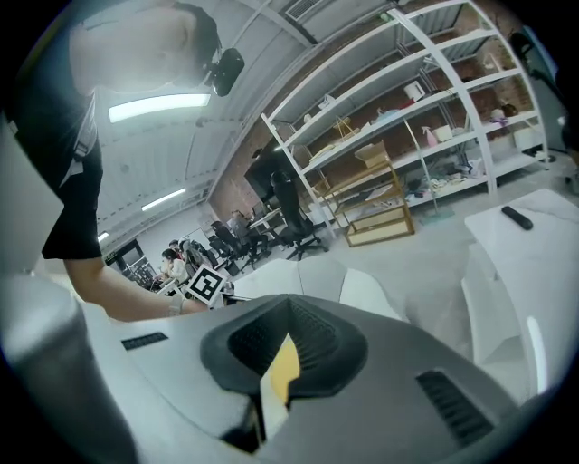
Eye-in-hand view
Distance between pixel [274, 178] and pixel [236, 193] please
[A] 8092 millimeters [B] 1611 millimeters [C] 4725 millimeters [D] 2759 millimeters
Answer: D
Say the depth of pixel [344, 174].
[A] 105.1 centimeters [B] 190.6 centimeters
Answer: B
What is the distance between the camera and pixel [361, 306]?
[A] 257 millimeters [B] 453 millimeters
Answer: B
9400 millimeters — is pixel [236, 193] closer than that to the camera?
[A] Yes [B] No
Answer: A
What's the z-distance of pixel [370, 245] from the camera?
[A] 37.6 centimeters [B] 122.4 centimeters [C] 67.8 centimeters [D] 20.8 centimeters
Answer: B
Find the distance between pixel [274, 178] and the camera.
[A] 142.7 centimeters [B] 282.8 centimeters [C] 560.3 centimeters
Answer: A
